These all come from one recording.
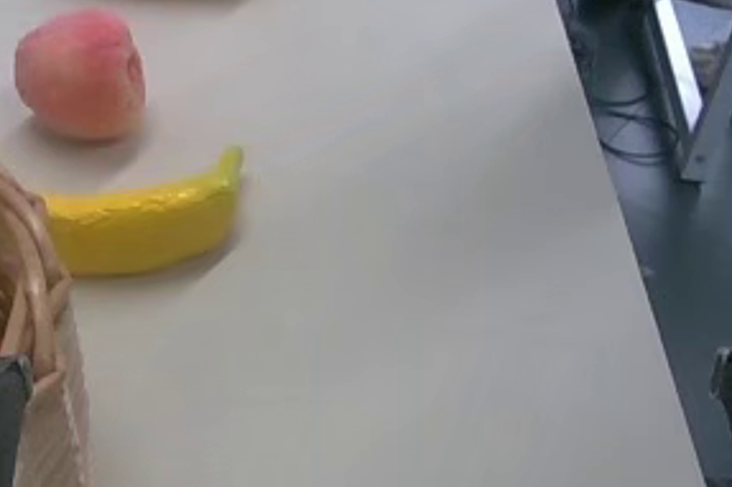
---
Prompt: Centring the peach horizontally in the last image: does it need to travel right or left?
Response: right

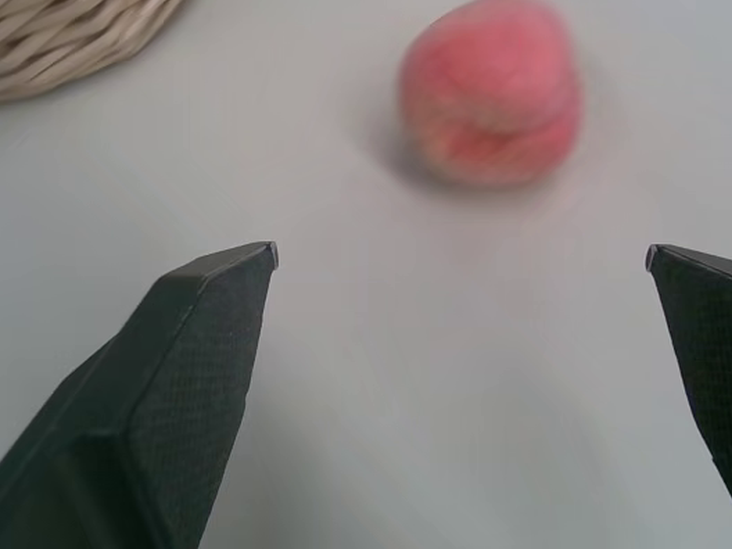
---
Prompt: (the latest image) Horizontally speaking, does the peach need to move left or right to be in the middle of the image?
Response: left

